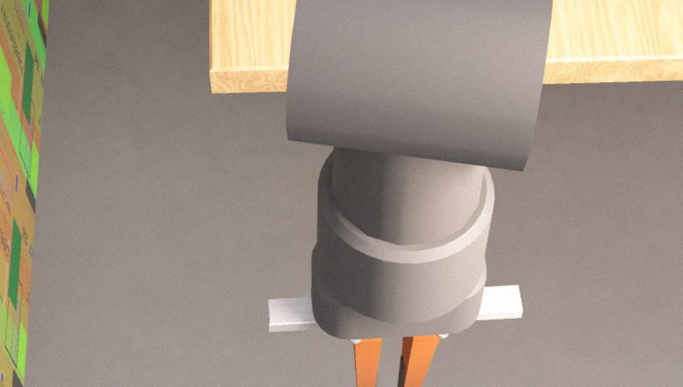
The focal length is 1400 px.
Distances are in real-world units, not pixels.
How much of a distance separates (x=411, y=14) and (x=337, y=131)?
43 millimetres

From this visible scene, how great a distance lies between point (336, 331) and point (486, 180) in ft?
0.288

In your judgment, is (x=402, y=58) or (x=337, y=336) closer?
(x=402, y=58)

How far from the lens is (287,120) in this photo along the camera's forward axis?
41.9 centimetres

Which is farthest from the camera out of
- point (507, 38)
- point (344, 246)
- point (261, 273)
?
point (261, 273)

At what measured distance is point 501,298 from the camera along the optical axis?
555 millimetres

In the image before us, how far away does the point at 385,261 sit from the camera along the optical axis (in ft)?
1.558

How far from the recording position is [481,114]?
15.99 inches

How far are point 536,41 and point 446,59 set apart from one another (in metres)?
0.026

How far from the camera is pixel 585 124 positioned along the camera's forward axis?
1.615 meters

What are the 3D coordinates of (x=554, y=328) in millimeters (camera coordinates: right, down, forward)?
(227, 144, 1495)

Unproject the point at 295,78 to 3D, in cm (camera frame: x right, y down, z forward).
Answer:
(-1.3, -3.3, 40.7)

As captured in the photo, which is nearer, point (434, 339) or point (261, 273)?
point (434, 339)

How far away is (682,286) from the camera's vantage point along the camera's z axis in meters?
1.521

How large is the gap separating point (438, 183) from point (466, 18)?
0.220 ft

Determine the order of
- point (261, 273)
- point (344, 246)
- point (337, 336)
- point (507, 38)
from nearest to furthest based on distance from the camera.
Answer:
point (507, 38)
point (344, 246)
point (337, 336)
point (261, 273)

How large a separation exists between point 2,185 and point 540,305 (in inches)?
22.66

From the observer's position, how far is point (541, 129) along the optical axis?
1.611 meters

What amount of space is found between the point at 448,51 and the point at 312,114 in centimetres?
4.5

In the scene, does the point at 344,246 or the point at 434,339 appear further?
the point at 434,339

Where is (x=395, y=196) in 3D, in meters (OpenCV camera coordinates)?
(0.018, 0.001, 0.454)

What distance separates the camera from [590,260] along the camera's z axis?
1534 mm

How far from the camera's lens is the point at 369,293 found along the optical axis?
49.4 cm
